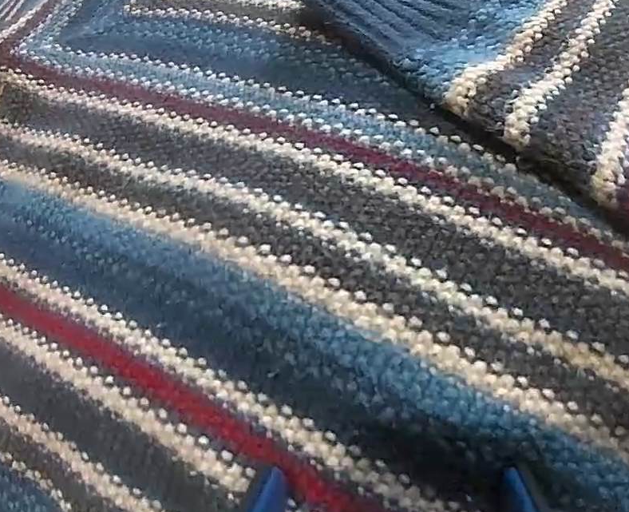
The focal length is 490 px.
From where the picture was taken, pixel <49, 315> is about 13 centimetres away.
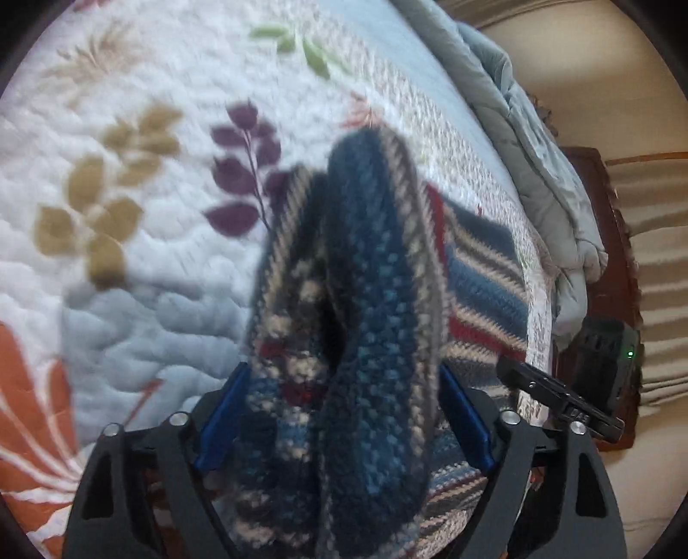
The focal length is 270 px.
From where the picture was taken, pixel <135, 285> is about 8 centimetres away.
